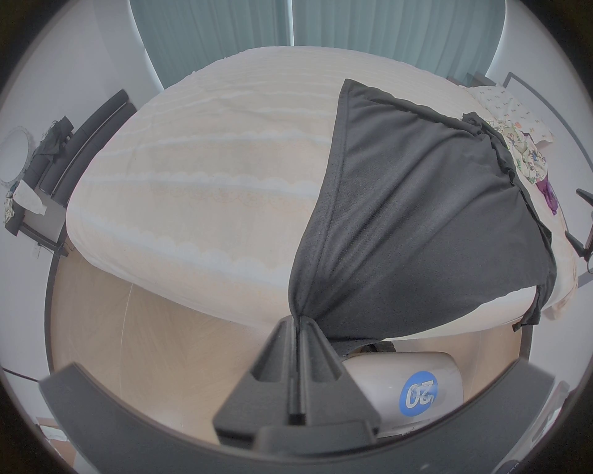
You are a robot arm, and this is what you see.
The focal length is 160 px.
How far back from the lens is the spot at 322,269 in centimetres? A rough figure will do. Digits only.
Answer: 11
Give the depth of the spot at 257,282 relative to the camera. (in centimetres) A rough figure will do. Digits only.
Answer: 11
Could you tell me how far apart the spot at 257,282 and the spot at 220,288 really are in centimetres? A rough figure will do. Digits only.
Answer: 3
Which one's further back, the spot at 363,128 or the spot at 210,201?
Answer: spot at 363,128
How far away from the viewer does the spot at 344,259 sit in centimetres? A rough figure will do. Digits only.
Answer: 11
Next, the distance between the spot at 363,128 and the spot at 322,269. (in centimetres) A rough figure will do. Digits only.
Answer: 19
What's the camera depth reading for the spot at 220,288 in centimetres? A rough figure will do. Digits only.
Answer: 11
Depth to the spot at 230,138, please. (in centimetres) A rough figure will do. Digits only.
Answer: 17
